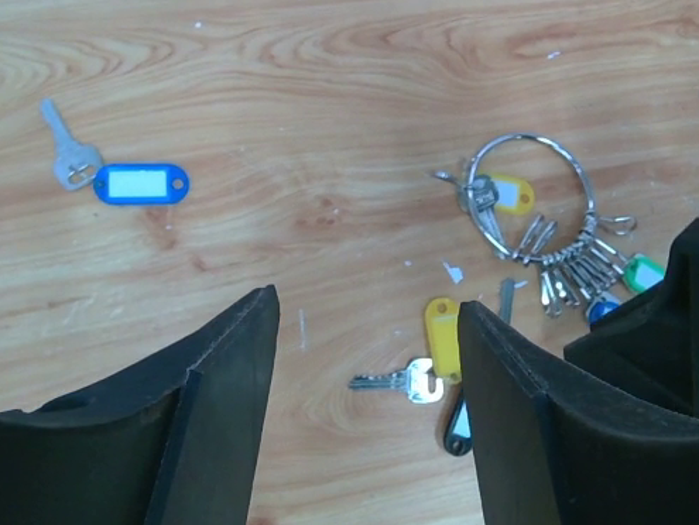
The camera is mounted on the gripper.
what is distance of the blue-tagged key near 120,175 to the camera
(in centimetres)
29.8cm
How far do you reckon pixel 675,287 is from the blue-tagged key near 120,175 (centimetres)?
26.9cm
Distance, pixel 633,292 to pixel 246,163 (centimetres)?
25.0cm
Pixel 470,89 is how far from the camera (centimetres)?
33.8cm
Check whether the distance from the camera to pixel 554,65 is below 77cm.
Yep
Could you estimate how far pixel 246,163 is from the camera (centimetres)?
31.3cm
